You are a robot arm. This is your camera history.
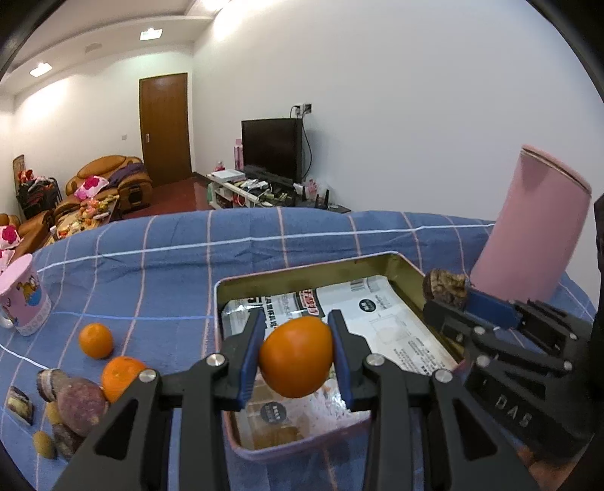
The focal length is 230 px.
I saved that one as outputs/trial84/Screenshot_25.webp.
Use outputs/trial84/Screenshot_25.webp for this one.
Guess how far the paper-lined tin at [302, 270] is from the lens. 22.7 centimeters
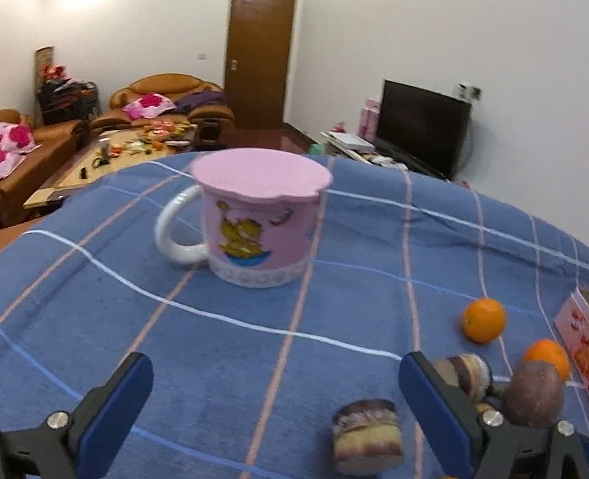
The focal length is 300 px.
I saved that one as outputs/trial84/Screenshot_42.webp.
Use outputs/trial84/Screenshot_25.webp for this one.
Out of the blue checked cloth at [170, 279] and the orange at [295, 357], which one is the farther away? the blue checked cloth
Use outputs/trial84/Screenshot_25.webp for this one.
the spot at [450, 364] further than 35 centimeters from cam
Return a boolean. false
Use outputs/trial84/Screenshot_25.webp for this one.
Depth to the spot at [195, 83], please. 284.5 centimeters
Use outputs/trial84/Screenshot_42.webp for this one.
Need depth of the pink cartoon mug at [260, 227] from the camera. 19.5 centimeters
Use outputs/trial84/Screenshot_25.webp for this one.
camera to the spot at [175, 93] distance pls 290.8 centimeters
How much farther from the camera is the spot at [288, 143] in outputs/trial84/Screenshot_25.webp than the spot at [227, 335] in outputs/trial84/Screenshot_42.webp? 125.1 centimeters
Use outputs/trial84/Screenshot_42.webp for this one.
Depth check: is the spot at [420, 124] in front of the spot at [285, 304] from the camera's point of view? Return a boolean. false
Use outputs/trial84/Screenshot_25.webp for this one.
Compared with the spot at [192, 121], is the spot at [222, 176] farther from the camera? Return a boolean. false
